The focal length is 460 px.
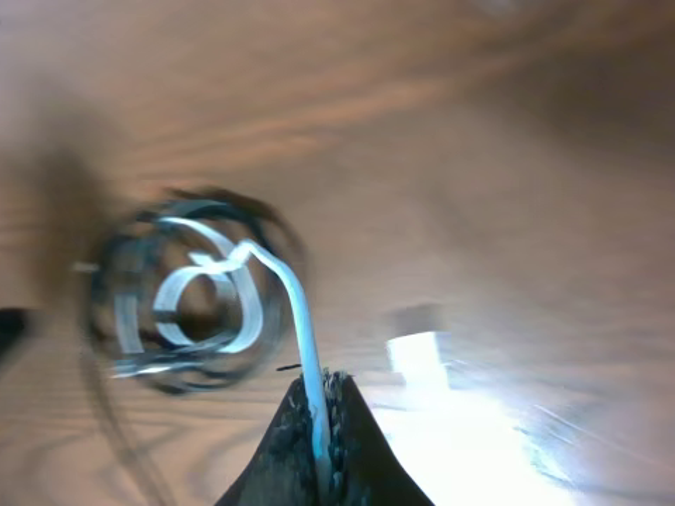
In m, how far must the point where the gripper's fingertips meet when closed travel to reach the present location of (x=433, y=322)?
0.187

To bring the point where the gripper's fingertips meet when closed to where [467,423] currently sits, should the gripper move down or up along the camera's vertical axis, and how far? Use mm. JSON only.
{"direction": "down", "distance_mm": 63}

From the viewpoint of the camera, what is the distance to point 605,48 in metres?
0.239

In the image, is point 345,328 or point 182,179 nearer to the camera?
point 345,328

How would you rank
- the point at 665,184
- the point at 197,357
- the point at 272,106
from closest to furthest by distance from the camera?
the point at 665,184 < the point at 272,106 < the point at 197,357

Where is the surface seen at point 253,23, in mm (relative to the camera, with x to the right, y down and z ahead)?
(-60, -164, 320)

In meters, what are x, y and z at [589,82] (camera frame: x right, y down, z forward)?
(0.130, -0.089, 0.242)

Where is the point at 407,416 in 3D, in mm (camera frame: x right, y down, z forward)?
(41, 98, 276)

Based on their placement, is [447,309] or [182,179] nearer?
[447,309]

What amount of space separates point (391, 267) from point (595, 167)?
0.393ft

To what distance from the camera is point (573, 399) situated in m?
0.243

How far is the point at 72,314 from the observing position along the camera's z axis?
15.36 inches

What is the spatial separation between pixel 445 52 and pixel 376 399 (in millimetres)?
212

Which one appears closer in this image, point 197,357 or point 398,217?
point 398,217

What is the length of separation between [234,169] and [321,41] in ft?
0.345

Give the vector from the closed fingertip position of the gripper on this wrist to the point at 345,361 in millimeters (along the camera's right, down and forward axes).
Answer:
(10, 35, 197)

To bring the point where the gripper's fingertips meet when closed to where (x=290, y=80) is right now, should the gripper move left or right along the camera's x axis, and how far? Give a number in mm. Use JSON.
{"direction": "left", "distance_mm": 27}

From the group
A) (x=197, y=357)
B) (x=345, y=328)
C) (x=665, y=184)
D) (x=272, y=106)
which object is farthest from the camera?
(x=197, y=357)

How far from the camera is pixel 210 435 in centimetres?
33.2

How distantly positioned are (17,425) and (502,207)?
47.1 centimetres

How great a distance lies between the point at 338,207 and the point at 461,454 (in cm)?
16.4

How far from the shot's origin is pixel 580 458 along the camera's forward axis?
24.2 centimetres

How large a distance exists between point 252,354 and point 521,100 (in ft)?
0.762

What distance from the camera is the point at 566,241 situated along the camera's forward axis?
9.66 inches

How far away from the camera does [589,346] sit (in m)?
0.241

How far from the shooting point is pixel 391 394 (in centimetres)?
28.0

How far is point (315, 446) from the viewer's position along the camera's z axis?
71 millimetres
